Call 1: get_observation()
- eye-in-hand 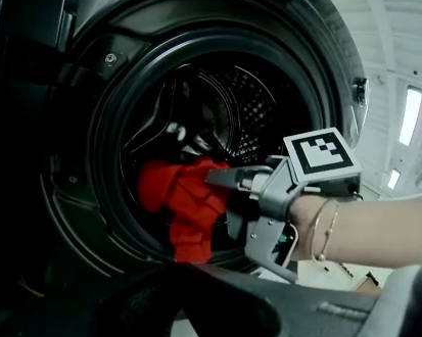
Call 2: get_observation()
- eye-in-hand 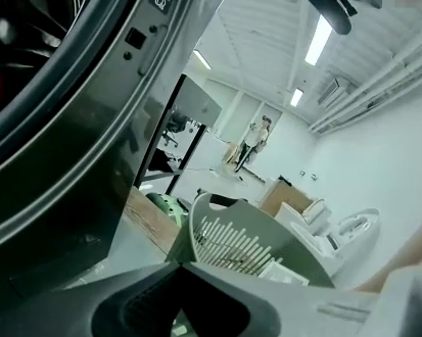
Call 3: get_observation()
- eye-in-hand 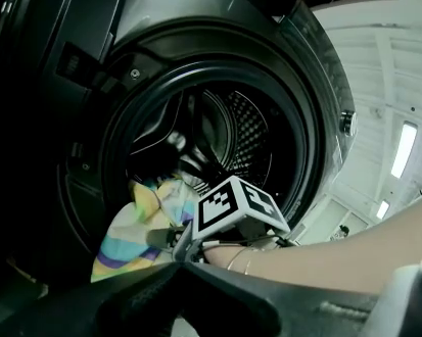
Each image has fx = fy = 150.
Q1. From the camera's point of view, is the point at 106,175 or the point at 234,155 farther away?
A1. the point at 234,155

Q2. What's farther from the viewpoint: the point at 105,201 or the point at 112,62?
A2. the point at 105,201

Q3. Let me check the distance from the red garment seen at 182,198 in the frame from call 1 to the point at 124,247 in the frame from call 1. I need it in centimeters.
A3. roughly 12 cm

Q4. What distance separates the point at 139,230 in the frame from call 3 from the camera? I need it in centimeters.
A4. roughly 21 cm

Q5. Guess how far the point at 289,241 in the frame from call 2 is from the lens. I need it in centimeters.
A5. roughly 32 cm

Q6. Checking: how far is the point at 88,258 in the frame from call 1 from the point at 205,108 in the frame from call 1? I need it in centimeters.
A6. roughly 59 cm

